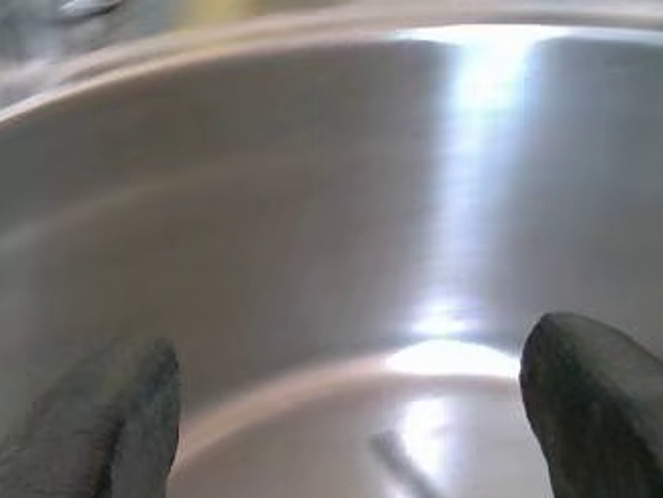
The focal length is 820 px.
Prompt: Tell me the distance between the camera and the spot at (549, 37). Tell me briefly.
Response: That's 313 millimeters.

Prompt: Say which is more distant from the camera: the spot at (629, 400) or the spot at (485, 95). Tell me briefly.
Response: The spot at (485, 95) is further.

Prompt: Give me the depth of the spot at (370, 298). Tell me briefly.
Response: Its depth is about 354 millimeters.

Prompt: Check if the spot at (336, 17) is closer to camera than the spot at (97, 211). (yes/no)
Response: no

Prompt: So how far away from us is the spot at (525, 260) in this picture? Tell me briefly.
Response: Close to 345 millimeters.

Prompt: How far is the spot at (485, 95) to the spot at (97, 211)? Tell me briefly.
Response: About 156 millimeters, straight-line.

